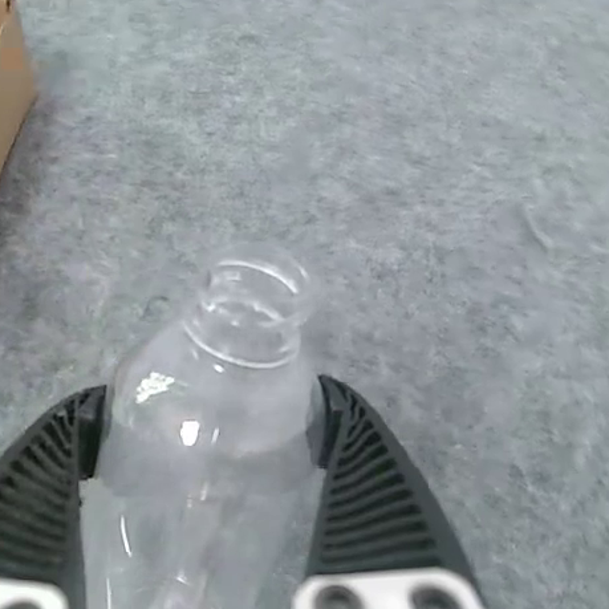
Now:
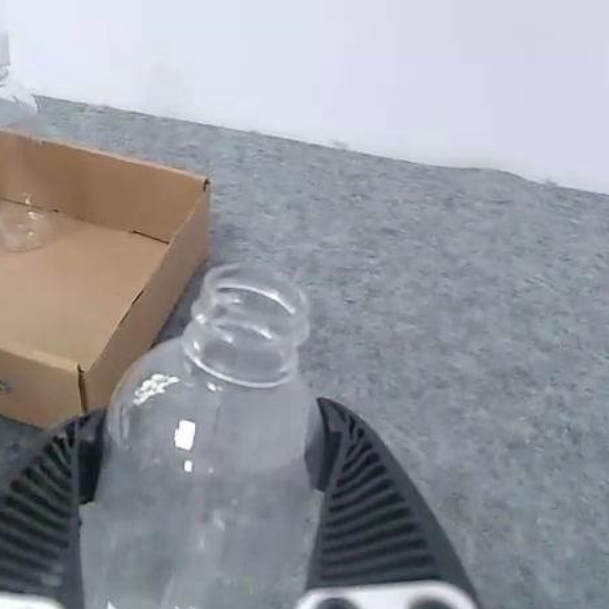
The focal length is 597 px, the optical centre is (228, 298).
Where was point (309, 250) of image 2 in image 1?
[159, 73]
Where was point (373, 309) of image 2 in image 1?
[235, 140]
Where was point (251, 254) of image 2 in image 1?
[90, 86]
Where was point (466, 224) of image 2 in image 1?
[336, 21]
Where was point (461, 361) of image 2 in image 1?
[329, 188]
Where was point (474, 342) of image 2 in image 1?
[343, 165]
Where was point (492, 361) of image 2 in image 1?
[362, 183]
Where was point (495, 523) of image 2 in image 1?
[361, 356]
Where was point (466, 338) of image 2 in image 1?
[334, 161]
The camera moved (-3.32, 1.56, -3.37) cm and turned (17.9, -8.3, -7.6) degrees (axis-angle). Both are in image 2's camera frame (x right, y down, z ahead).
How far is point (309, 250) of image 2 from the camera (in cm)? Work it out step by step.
Match in image 1: (159, 73)
Lens distortion: small
Corrected for the turn = (159, 73) rotated by (-17.9, 8.3, 7.6) degrees = (264, 269)
Shift in x = 264 − 309 = -45 px
Pixels from centre = 264 − 228 = 36 px
Depth = (focal length × move right − pixels from centre × move ahead) ÷ shift = (597 × (-3.32) − 36 × (-3.37)) ÷ (-45) = (-1982.04 − (-121.32)) ÷ (-45) = -1860.72 ÷ (-45) = 41.3 cm
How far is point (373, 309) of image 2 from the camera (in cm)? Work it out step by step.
Match in image 1: (235, 140)
Lens distortion: small
Corrected for the turn = (235, 140) rotated by (-17.9, 8.3, 7.6) degrees = (329, 337)
Shift in x = 329 − 373 = -44 px
Pixels from centre = 329 − 228 = 101 px
Depth = (focal length × move right − pixels from centre × move ahead) ÷ shift = (597 × (-3.32) − 101 × (-3.37)) ÷ (-44) = (-1982.04 − (-340.37)) ÷ (-44) = -1641.67 ÷ (-44) = 37.3 cm
